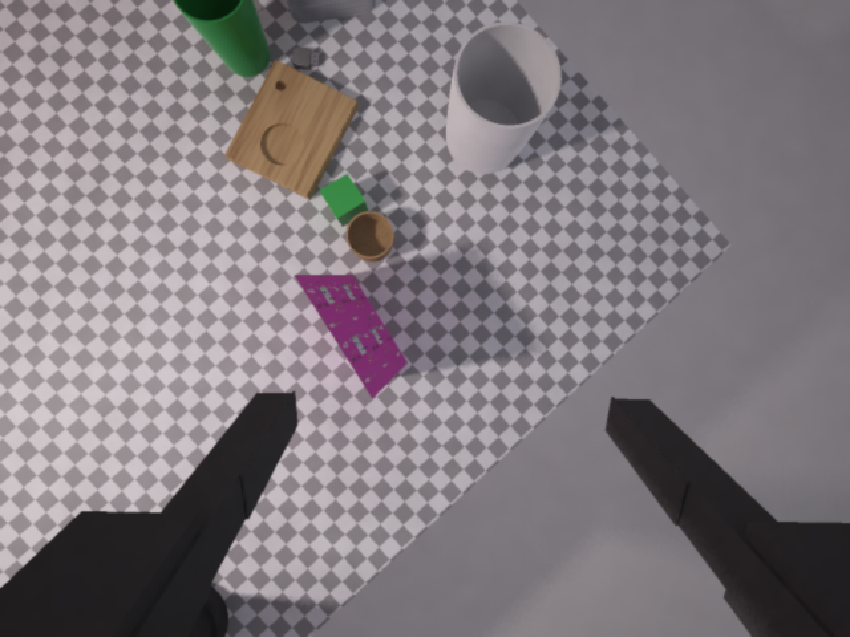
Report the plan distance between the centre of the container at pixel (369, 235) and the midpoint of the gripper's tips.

5 inches

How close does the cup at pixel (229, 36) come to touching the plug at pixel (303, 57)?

1 inch

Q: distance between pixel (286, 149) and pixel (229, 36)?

4 inches

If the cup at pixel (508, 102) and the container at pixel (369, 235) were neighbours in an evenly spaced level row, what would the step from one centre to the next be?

7 inches

